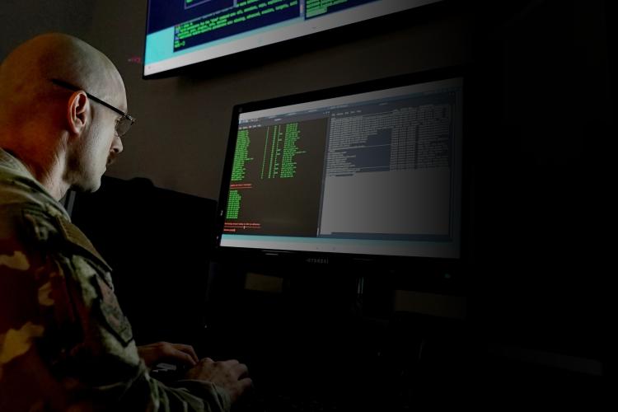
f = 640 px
The width across the computer monitor at pixel (348,174) works out to 409 mm.
Between the shoulder patch at pixel (113,312) and the eyeglasses, the physically larger object is the eyeglasses.
In the real scene, the shoulder patch at pixel (113,312) and the eyeglasses at pixel (120,120) are separated by 447 mm, point to point.
